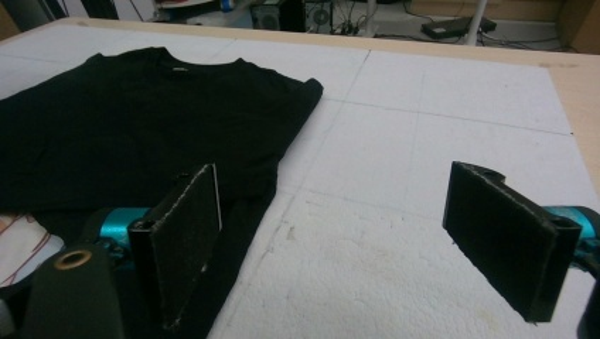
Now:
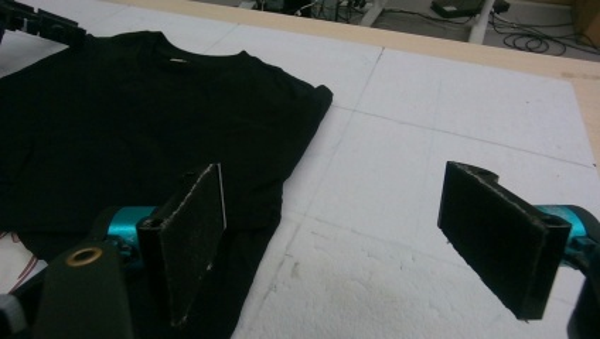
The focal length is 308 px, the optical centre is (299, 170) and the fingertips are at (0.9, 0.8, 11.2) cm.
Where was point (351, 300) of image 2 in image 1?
[344, 255]
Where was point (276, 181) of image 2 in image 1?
[270, 157]
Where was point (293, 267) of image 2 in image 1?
[289, 231]
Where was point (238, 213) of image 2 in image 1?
[234, 183]
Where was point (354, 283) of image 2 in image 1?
[347, 241]
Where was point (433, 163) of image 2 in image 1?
[419, 139]
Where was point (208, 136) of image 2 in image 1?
[208, 127]
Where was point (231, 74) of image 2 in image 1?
[229, 77]
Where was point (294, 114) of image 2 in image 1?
[287, 105]
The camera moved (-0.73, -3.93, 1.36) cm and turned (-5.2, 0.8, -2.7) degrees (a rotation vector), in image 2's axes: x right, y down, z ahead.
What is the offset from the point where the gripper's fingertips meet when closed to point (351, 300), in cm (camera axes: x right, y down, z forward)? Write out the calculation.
Match in image 1: (344, 255)
Lens distortion: small
Corrected for the turn = (344, 255) rotated by (5.2, -0.8, 2.7) degrees = (335, 227)
Shift in y = 227 - 300 = -73 px
Pixels from centre = 227 - 170 = 57 px
Depth = (focal length · move down - pixels from centre · move ahead) / shift = (308 · (-3.93) - 57 · 1.36) / (-73) = (-1210.44 - 77.52) / (-73) = -1287.96 / (-73) = 17.6 cm
Right of the camera = (x - centre x) · depth / focal length = (351 - 299) · 17.6 / 308 = 3.0 cm
Down from the camera = (y - centre y) · depth / focal length = (300 - 170) · 17.6 / 308 = 7.4 cm
From the fingertips = (right, down, depth) - fingertips = (3.0, 7.4, 17.6) - (0.9, 0.8, 11.2) = (2.1, 6.6, 6.4) cm
Between the fingers? no
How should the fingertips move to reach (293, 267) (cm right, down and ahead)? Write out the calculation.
Match in image 1: (289, 231)
Lens distortion: small
Corrected for the turn = (289, 231) rotated by (5.2, -0.8, 2.7) degrees = (283, 202)
Shift in y = 202 - 267 = -65 px
Pixels from centre = 202 - 170 = 32 px
Depth = (focal length · move down - pixels from centre · move ahead) / shift = (308 · (-3.93) - 32 · 1.36) / (-65) = (-1210.44 - 43.52) / (-65) = -1253.96 / (-65) = 19.3 cm
Right of the camera = (x - centre x) · depth / focal length = (293 - 299) · 19.3 / 308 = -0.4 cm
Down from the camera = (y - centre y) · depth / focal length = (267 - 170) · 19.3 / 308 = 6.1 cm
From the fingertips = (right, down, depth) - fingertips = (-0.4, 6.1, 19.3) - (0.9, 0.8, 11.2) = (-1.3, 5.3, 8.1) cm
Between the fingers? no
